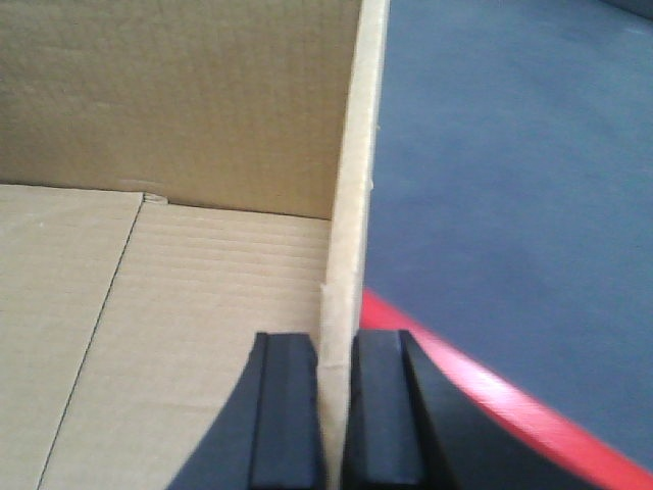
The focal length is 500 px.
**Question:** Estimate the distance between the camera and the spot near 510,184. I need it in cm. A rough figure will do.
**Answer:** 65

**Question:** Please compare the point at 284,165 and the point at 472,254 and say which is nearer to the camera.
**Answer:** point at 284,165

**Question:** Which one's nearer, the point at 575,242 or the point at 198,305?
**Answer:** point at 198,305

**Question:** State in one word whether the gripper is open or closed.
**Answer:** Closed

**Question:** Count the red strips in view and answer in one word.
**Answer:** One

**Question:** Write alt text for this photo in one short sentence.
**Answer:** A gripper pinches the wall of an empty cardboard box beside a dark blue-grey surface with a red strip.

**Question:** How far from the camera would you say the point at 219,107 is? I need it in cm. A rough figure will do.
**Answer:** 27

